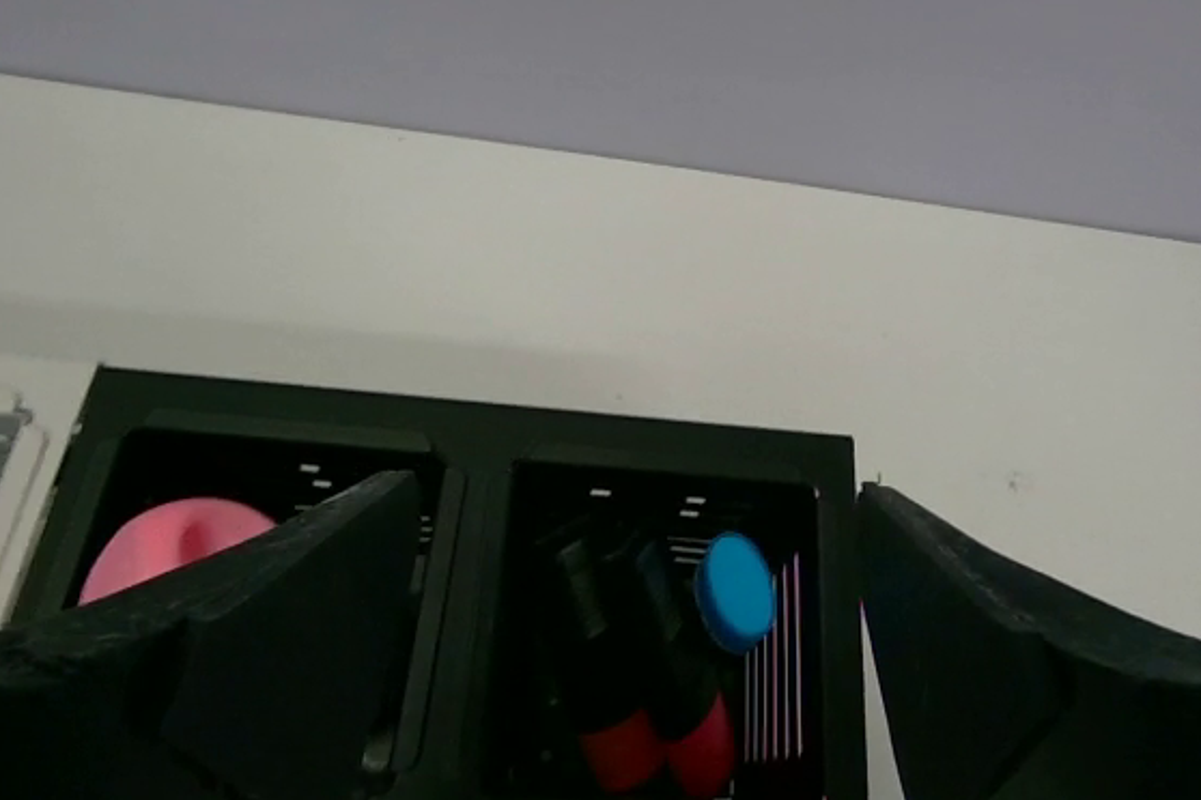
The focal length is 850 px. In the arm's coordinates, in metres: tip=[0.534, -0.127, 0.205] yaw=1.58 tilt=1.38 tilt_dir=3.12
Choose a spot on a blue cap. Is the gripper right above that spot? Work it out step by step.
Blue cap: pixel (735, 588)
Spot straight below the gripper: (597, 619)
Gap right in the image ≈ 0.029 m
Gap up in the image ≈ 0.001 m
Image right, in the arm's axes = (cos(yaw), sin(yaw)) = (cos(1.58), sin(1.58)) = (-0.009, 1.000)
Image up, in the arm's axes = (-sin(yaw), cos(yaw)) = (-1.000, -0.009)
Move = gap right × image right + gap up × image up = 0.029 × (-0.009, 1.000) + 0.001 × (-1.000, -0.009) = (-0.001, 0.029) m
Goal = tip + move = (0.534, -0.127) + (-0.001, 0.029) = (0.533, -0.098) m
Length of the move = √((-0.001)² + 0.029²) = 0.029 m
Lined up (within 0.02 m)? 0.029 ≥ 0.02, so no
